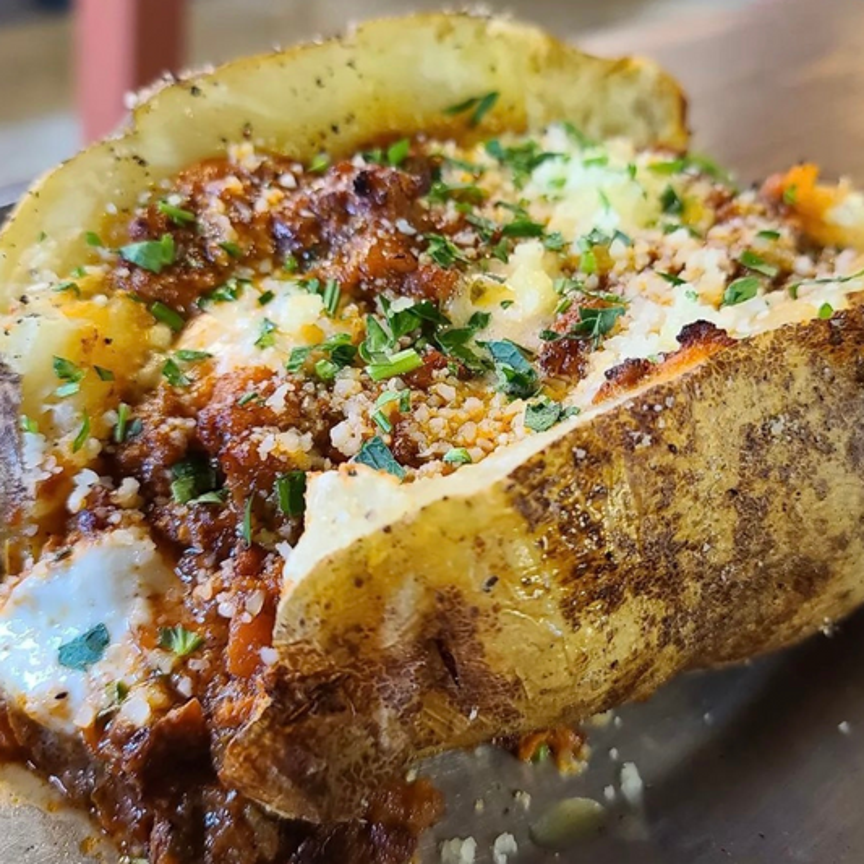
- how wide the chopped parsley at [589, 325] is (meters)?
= 0.005
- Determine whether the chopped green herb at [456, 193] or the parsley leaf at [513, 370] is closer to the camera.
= parsley leaf
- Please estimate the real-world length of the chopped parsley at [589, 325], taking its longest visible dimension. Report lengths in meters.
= 0.010
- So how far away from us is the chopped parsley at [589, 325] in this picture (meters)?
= 0.196
